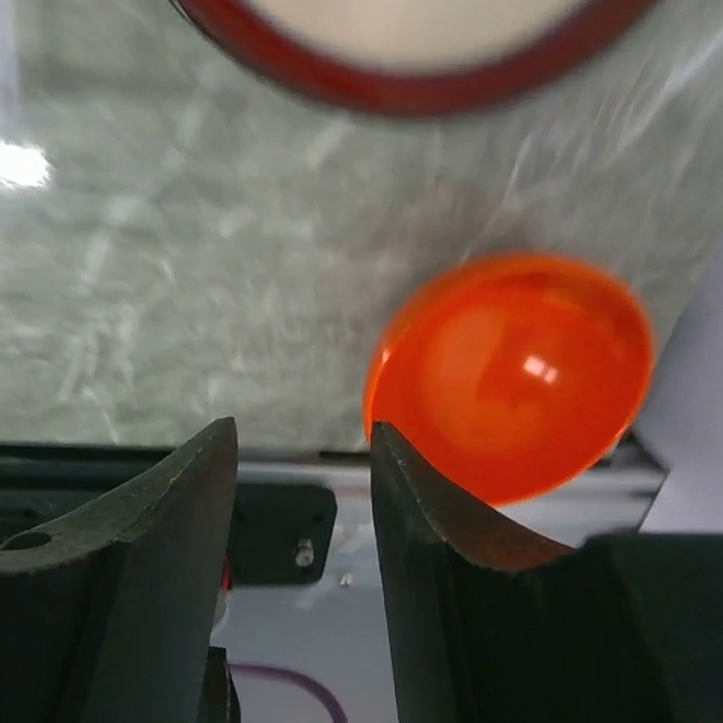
end effector to the orange bowl near [514, 375] axial:
78 mm
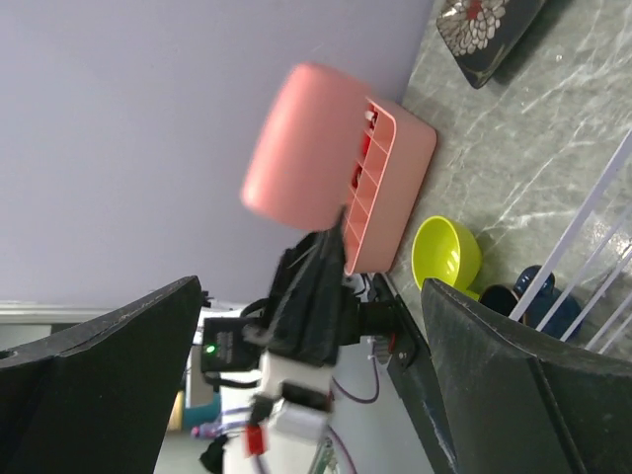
end effector to the cup near [441, 253] axial:
256 mm
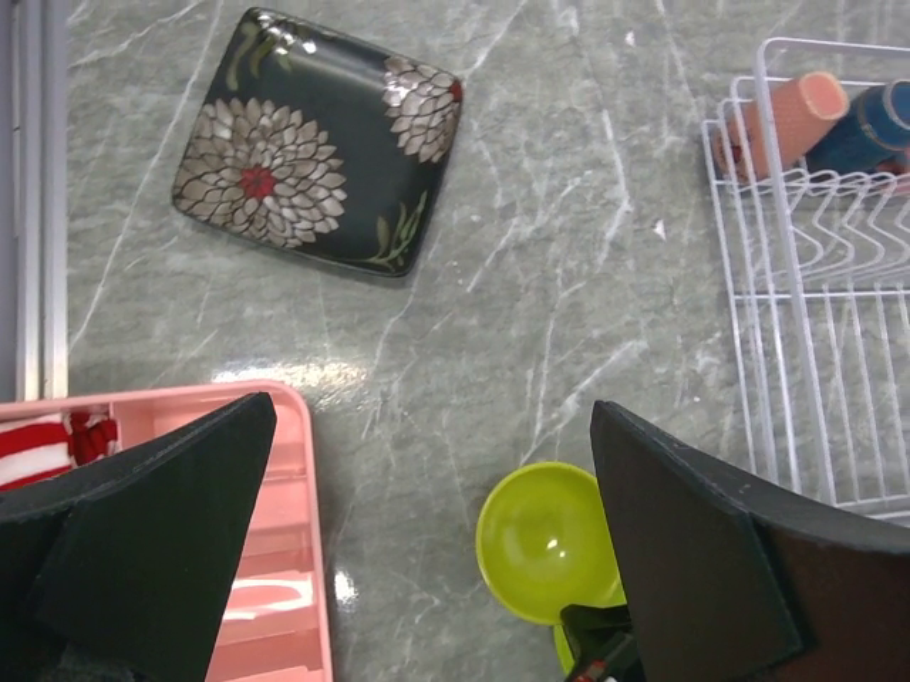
end effector to the bowl near [548, 540] axial:
77 mm
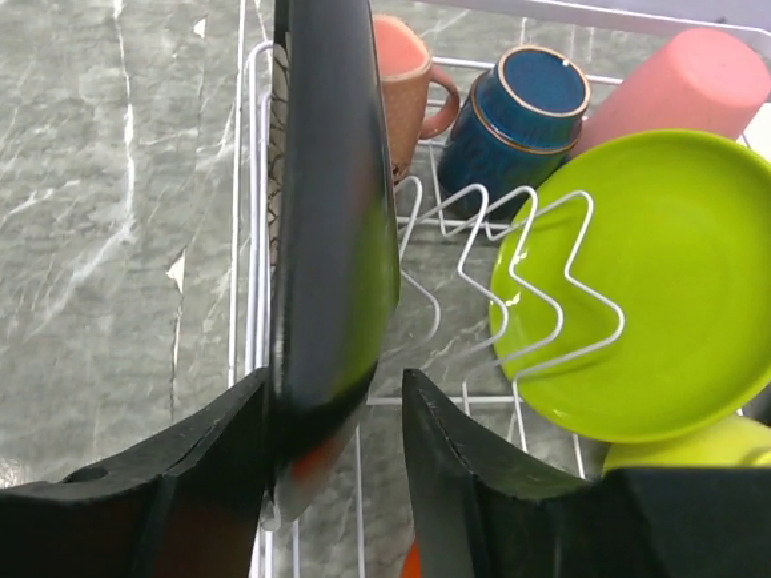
end effector to the black floral square plate near [332, 200] axial:
16 mm
